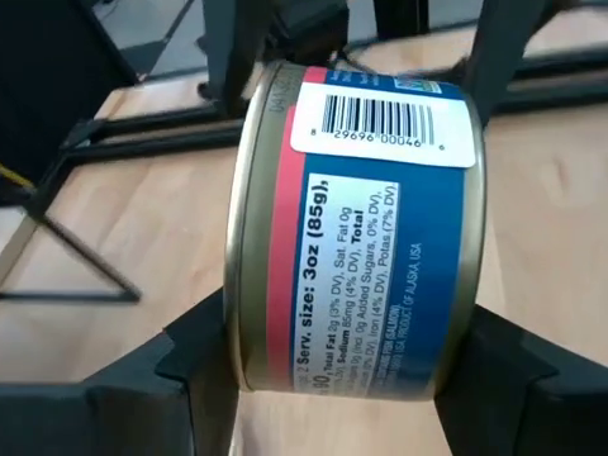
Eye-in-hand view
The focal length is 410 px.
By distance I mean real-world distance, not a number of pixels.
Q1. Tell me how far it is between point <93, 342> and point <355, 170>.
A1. That's roughly 40.0cm.

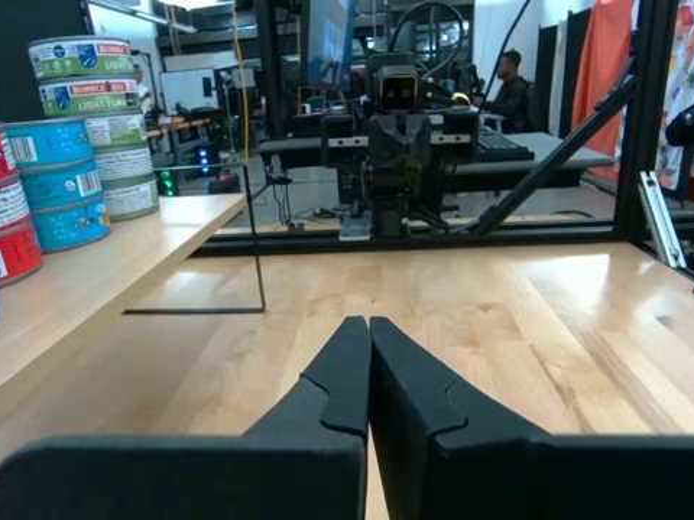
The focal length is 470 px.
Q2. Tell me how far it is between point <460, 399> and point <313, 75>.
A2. That's roughly 125.0cm.

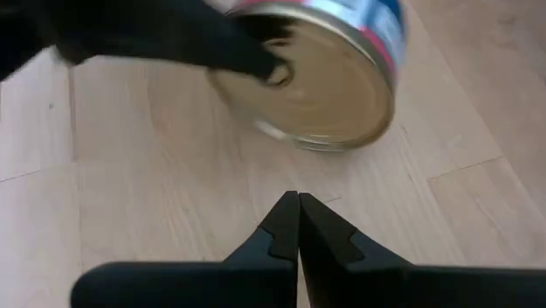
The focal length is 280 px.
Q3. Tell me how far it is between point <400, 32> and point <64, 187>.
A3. That's roughly 18.9cm.

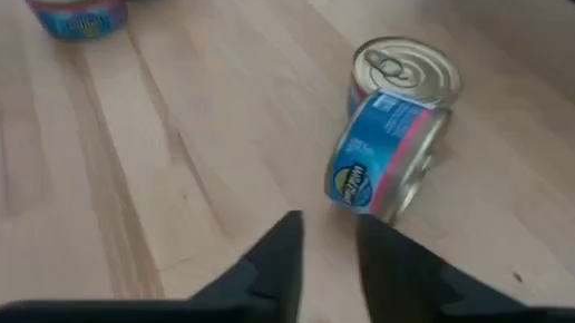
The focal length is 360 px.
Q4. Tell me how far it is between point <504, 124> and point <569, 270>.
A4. That's roughly 12.9cm.

